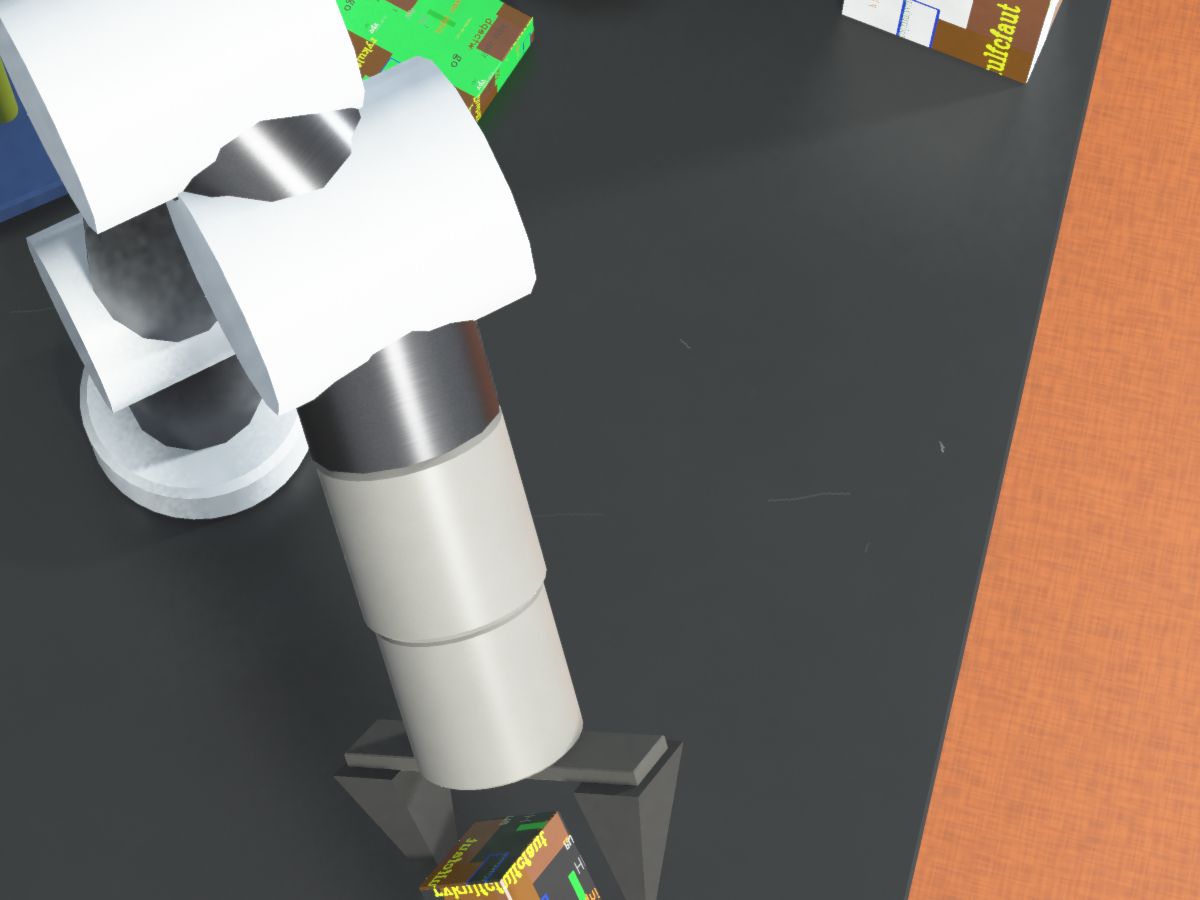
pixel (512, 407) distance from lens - 4.7 feet
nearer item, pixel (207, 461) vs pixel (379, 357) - pixel (379, 357)
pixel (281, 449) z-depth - 4.6 feet
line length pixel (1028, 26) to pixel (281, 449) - 1.4 feet
